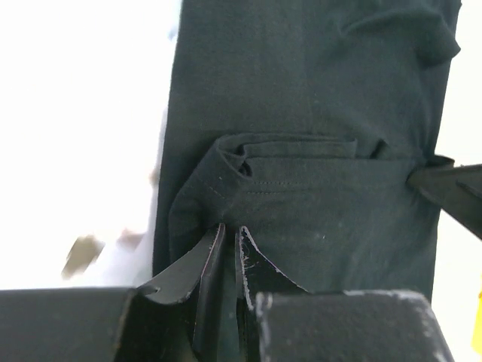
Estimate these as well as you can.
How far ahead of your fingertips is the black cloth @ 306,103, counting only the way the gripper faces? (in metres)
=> 0.066
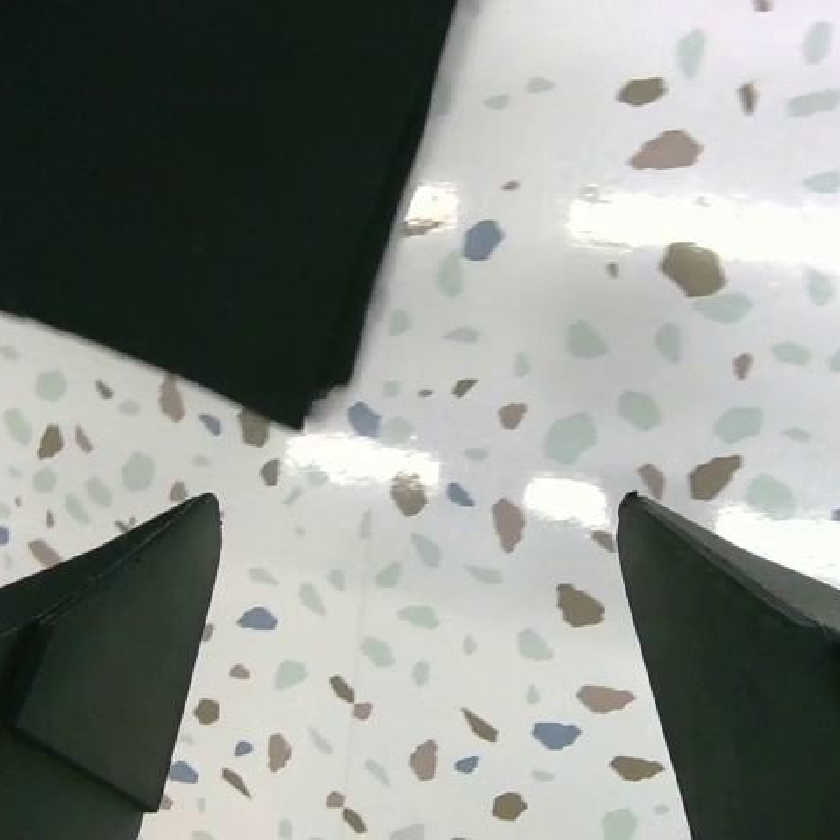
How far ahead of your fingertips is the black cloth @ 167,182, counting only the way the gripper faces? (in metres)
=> 0.167
